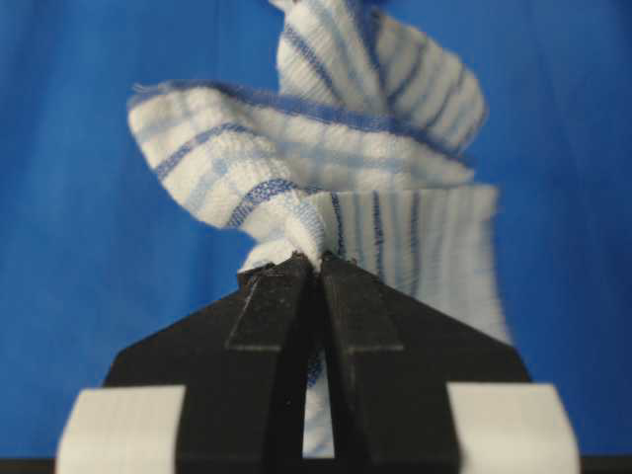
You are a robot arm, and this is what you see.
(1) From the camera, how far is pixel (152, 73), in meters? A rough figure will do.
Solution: Pixel (152, 73) sits about 0.41 meters away.
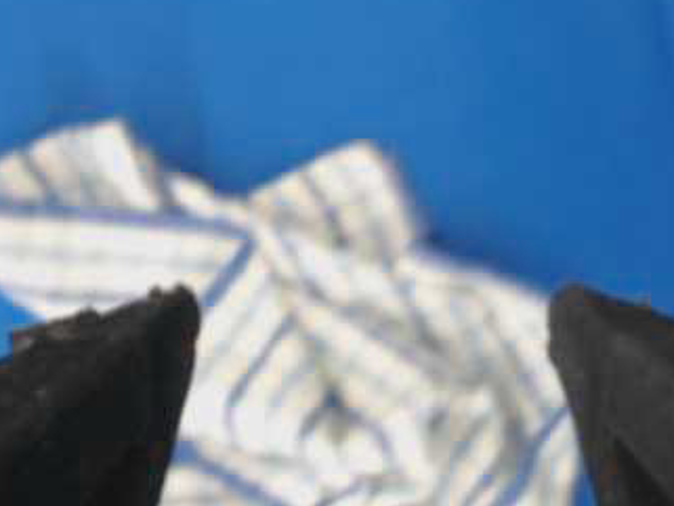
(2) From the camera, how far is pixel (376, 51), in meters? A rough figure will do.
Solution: Pixel (376, 51) sits about 0.50 meters away.
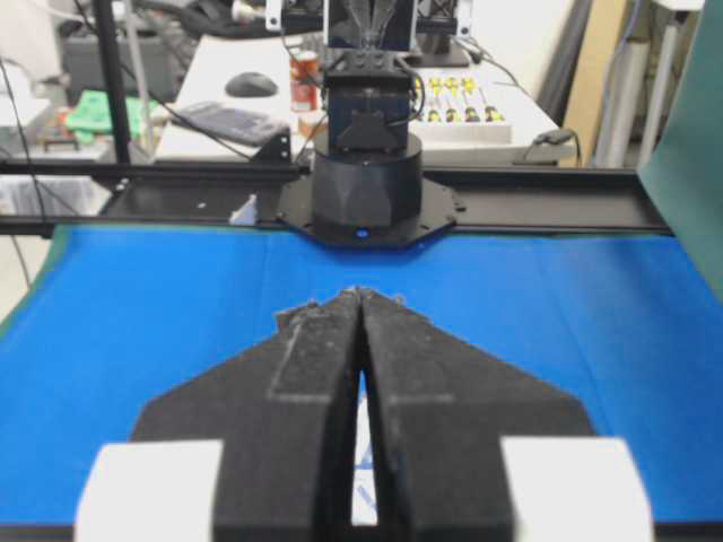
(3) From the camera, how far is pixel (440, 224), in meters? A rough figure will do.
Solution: Pixel (440, 224) sits about 0.81 meters away.
